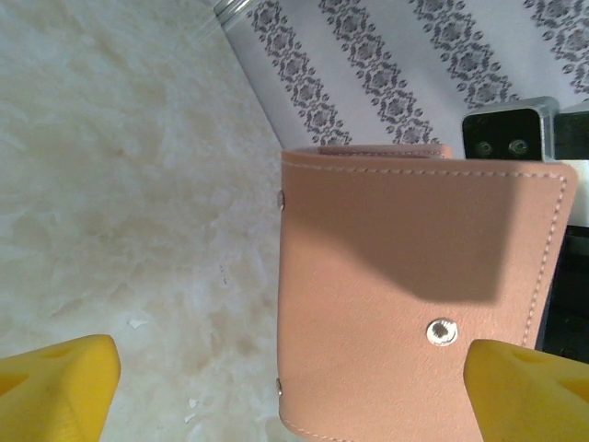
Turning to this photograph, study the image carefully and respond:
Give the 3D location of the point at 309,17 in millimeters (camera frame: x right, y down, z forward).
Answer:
(42, -403, 703)

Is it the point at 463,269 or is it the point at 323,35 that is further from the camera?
the point at 323,35

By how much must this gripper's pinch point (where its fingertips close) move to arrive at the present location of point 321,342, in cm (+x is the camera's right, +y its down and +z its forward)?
(1.0, 0.6, 2.8)

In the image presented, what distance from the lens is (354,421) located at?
0.129 meters

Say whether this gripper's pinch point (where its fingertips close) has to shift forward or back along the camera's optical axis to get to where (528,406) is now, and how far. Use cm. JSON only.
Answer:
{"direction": "back", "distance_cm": 2.3}

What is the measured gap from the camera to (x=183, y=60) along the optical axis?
19.73 inches

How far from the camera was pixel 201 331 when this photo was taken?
0.304 m

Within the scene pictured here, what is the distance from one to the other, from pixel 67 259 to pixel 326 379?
0.196 metres

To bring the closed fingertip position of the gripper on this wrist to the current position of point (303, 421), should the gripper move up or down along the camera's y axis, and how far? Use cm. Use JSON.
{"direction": "down", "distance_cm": 3.9}

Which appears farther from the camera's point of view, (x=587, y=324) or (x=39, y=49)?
(x=39, y=49)

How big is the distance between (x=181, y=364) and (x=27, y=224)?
14.3 centimetres

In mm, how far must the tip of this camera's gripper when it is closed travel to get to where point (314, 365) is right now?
36

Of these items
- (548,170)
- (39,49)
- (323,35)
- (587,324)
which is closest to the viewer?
(548,170)

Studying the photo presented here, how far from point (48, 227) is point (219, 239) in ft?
0.564

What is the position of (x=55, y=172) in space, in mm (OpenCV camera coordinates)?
(-167, -37, 258)

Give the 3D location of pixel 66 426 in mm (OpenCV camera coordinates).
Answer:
(-46, 42, 75)

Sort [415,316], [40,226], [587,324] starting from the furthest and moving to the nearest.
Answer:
[40,226], [587,324], [415,316]

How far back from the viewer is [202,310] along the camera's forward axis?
1.043 feet

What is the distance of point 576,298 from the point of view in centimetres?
17.7

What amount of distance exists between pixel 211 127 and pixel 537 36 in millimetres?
528

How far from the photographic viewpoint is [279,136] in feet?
2.479

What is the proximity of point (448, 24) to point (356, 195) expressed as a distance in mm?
654

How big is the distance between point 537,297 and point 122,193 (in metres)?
0.293

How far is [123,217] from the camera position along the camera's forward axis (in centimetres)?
29.1

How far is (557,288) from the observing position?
0.183 meters

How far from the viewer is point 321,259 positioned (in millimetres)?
113

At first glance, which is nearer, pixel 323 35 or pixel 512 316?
pixel 512 316
